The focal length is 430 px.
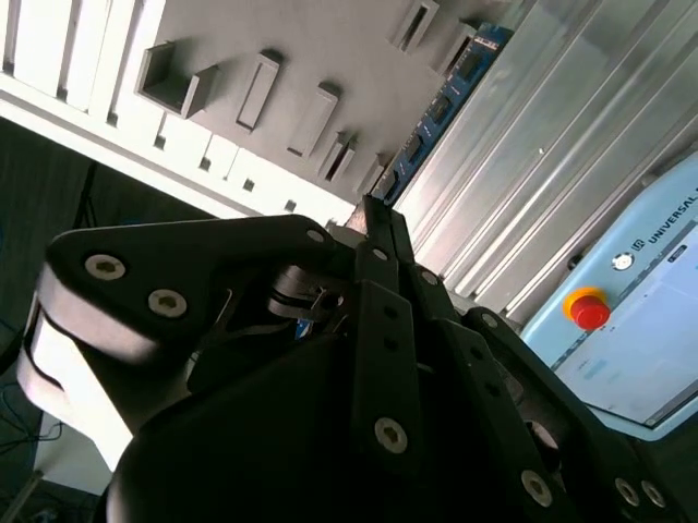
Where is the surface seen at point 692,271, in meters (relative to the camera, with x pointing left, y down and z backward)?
(-0.298, 0.012, -0.369)

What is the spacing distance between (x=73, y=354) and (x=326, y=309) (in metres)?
0.061

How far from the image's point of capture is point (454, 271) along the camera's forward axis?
411 mm

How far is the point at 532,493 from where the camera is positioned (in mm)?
67

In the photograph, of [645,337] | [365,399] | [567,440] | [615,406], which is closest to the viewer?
[365,399]

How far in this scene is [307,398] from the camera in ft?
0.244

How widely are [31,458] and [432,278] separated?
2320 mm

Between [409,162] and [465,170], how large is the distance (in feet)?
0.686

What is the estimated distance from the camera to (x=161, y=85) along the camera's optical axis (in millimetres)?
311

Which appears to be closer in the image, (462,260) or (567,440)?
(567,440)

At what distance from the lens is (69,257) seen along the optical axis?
72 millimetres

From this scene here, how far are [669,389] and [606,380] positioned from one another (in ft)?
0.254

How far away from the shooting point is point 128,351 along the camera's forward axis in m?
0.070

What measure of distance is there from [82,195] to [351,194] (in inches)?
45.45

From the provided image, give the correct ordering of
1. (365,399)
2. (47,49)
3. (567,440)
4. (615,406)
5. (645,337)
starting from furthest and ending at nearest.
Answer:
(615,406) → (645,337) → (47,49) → (567,440) → (365,399)

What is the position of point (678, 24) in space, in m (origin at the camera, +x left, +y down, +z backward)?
(-0.231, -0.163, -0.298)

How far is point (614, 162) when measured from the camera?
35.0 cm

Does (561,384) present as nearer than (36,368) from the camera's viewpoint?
No

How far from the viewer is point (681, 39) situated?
11.93 inches

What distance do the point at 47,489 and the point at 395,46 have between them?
8.051 ft

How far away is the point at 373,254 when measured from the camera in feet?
0.408

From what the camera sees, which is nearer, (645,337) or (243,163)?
(243,163)

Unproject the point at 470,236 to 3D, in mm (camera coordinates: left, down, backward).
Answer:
(-111, -19, -391)
